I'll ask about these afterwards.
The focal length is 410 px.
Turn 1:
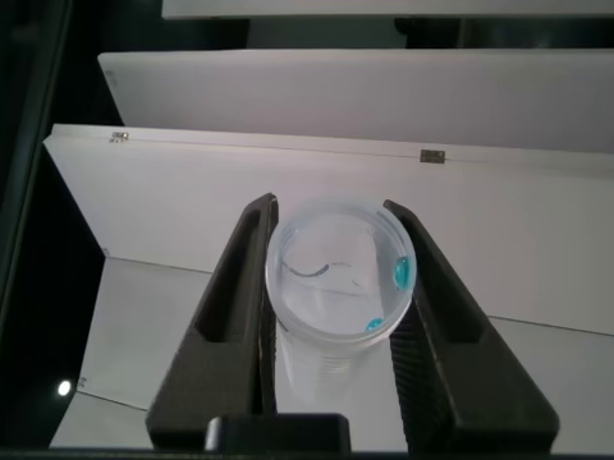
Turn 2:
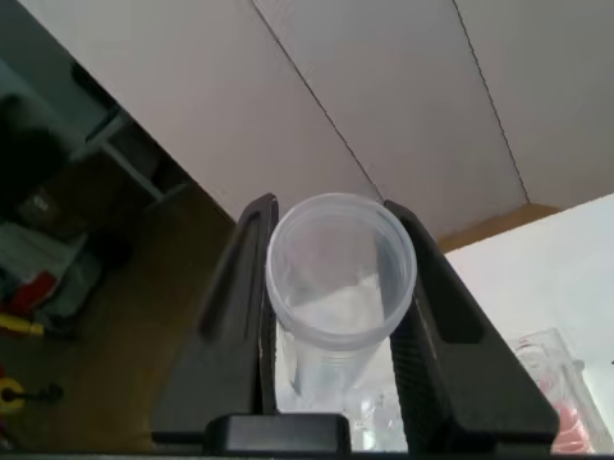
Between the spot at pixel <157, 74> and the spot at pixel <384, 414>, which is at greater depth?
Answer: spot at pixel <157, 74>
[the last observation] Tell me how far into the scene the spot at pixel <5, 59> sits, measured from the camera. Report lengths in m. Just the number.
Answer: 3.093
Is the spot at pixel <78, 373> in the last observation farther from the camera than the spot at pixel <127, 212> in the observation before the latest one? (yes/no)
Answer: Yes.
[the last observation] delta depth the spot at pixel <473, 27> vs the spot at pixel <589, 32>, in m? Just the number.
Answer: 0.150
